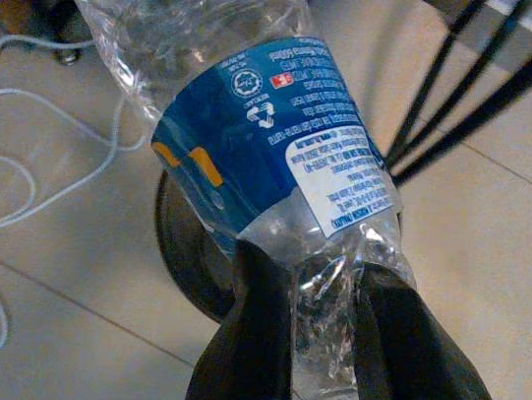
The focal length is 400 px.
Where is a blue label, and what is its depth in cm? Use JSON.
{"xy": [267, 123], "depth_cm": 10.1}
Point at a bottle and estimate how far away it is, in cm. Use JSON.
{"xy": [234, 84], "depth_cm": 10.3}
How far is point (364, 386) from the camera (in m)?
0.079
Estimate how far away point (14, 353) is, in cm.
60.0
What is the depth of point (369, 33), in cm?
69.0
